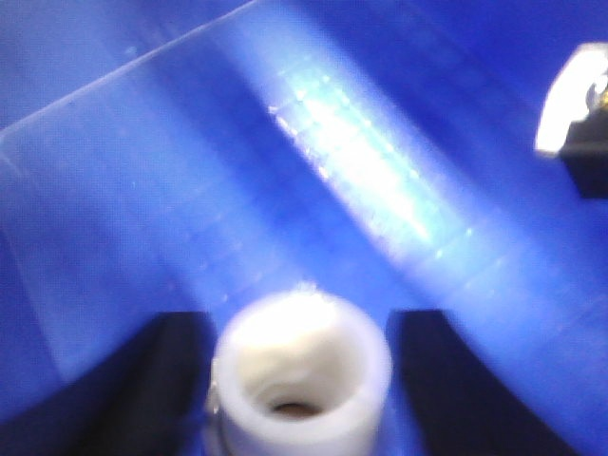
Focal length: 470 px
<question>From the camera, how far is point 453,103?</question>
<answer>roughly 12.0 in</answer>
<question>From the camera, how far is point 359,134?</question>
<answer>roughly 11.9 in</answer>
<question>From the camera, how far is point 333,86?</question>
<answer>roughly 12.6 in</answer>
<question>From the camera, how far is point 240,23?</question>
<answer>roughly 13.3 in</answer>
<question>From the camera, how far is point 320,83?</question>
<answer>roughly 12.6 in</answer>
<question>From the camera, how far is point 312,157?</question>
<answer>roughly 11.6 in</answer>
